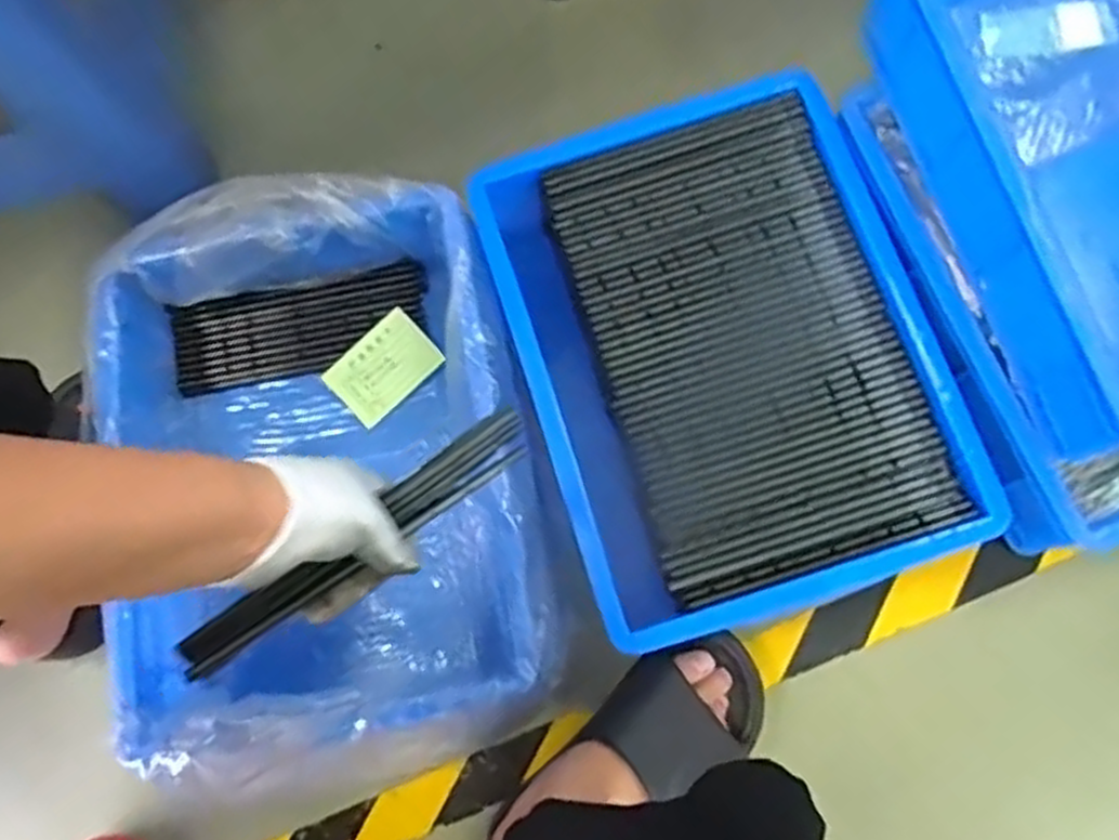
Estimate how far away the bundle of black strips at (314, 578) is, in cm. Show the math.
Opposite edges: (186, 669), (521, 424)
Actual size ≈ 23.7 cm
Size in pixels = sqrt((521 - 186)^2 + (669 - 424)^2) = 415 px
Focal length ≈ 850 px
Depth = focal length * actual size / size in pixels = 850 * 23.7 / 415 = 48.5 cm
